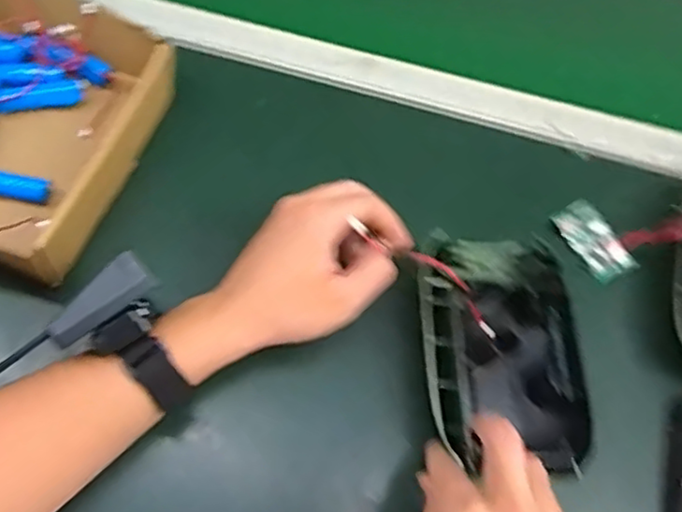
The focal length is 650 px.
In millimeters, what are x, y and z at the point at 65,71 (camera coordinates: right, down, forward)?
(-226, -152, 500)

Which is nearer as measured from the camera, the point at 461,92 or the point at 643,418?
the point at 643,418

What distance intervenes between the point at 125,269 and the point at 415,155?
32.3cm

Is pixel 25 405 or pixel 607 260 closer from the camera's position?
pixel 25 405

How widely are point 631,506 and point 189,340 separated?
1.003 ft

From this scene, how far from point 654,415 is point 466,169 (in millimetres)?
237

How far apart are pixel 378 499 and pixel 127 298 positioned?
0.212 meters

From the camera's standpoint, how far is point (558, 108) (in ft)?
1.914

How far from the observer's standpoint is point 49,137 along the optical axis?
19.13 inches

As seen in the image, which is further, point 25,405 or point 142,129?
point 142,129

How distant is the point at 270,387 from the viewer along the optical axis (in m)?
0.453

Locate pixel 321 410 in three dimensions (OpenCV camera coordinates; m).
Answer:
(-0.016, 0.106, 0.456)

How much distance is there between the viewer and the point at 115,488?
1.369 ft

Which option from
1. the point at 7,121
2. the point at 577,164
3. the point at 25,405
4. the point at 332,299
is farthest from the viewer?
the point at 577,164

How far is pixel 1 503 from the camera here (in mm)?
333

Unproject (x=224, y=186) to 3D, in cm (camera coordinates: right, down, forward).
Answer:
(-11.4, -6.7, 61.8)

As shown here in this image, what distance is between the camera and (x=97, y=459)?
371 mm

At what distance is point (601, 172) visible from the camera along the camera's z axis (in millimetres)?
567

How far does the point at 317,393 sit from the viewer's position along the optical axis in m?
0.458

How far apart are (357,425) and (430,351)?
72mm

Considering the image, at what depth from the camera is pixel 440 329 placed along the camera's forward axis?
0.445 m

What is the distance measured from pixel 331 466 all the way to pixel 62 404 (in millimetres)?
187

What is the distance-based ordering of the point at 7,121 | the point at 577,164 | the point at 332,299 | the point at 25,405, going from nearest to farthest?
the point at 25,405 → the point at 332,299 → the point at 7,121 → the point at 577,164
